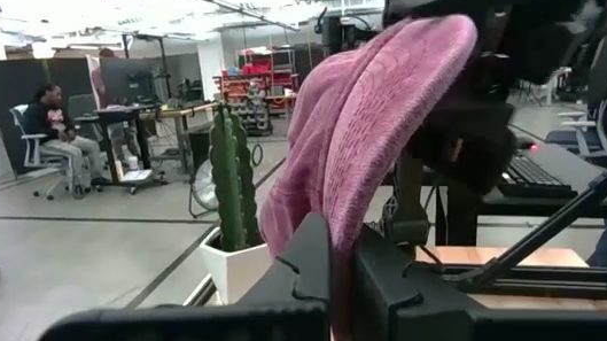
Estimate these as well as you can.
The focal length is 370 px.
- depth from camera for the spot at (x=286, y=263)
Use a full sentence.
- The spot at (x=286, y=263) has a depth from the camera of 74mm.
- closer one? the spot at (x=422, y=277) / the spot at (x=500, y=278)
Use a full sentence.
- Between the spot at (x=422, y=277) and the spot at (x=500, y=278), the lens is nearest to the spot at (x=422, y=277).
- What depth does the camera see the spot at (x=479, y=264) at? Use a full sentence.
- The spot at (x=479, y=264) lies at roughly 702mm from the camera.
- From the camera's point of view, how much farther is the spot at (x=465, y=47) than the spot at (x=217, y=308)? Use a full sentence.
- Relative to the spot at (x=217, y=308), the spot at (x=465, y=47) is further back by 52mm.
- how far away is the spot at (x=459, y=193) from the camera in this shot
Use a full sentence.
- From where the picture was taken, the spot at (x=459, y=193) is about 945mm away.
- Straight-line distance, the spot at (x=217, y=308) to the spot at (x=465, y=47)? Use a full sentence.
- The distance of the spot at (x=217, y=308) from the spot at (x=465, y=47) is about 83mm.
